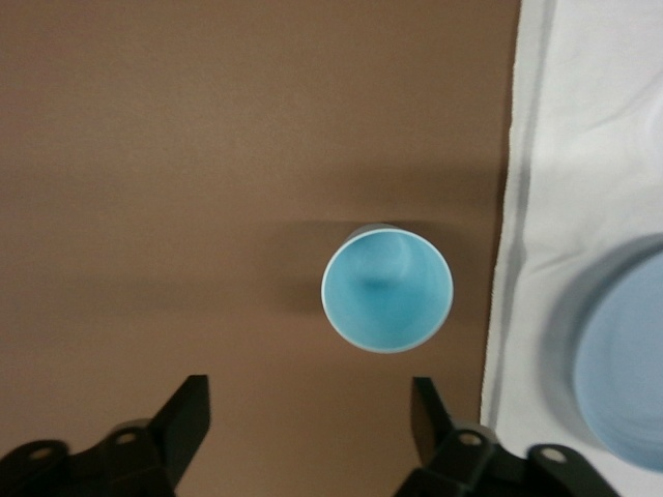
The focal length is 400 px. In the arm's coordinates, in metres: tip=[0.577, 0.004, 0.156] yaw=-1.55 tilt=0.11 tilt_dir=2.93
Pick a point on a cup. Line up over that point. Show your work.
Cup: at (386, 290)
Going straight down, the gripper lands at: (326, 292)
Gap right in the picture ≈ 0.047 m
Gap up in the picture ≈ 0.001 m
Picture right, in the arm's axes = (cos(yaw), sin(yaw)) = (cos(-1.55), sin(-1.55)) = (0.021, -1.000)
Picture up, in the arm's axes = (-sin(yaw), cos(yaw)) = (1.000, 0.021)
Move = gap right × picture right + gap up × picture up = 0.047 × (0.021, -1.000) + 0.001 × (1.000, 0.021) = (0.002, -0.047) m
Target = tip + move = (0.577, 0.004) + (0.002, -0.047) = (0.579, -0.043) m
Length of the move = √(0.002² + (-0.047)²) = 0.047 m
Lined up before moving (within 0.02 m)? 0.047 ≥ 0.02, so no
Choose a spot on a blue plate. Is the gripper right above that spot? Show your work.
Blue plate: at (627, 373)
Going straight down, the gripper lands at: (326, 292)
Gap right in the picture ≈ 0.245 m
Gap up in the picture ≈ -0.071 m
Picture right, in the arm's axes = (cos(yaw), sin(yaw)) = (cos(-1.55), sin(-1.55)) = (0.021, -1.000)
Picture up, in the arm's axes = (-sin(yaw), cos(yaw)) = (1.000, 0.021)
Move = gap right × picture right + gap up × picture up = 0.245 × (0.021, -1.000) + (-0.071) × (1.000, 0.021) = (-0.066, -0.246) m
Target = tip + move = (0.577, 0.004) + (-0.066, -0.246) = (0.511, -0.242) m
Length of the move = √((-0.066)² + (-0.246)²) = 0.255 m
Lined up (within 0.02 m)? 0.255 ≥ 0.02, so no
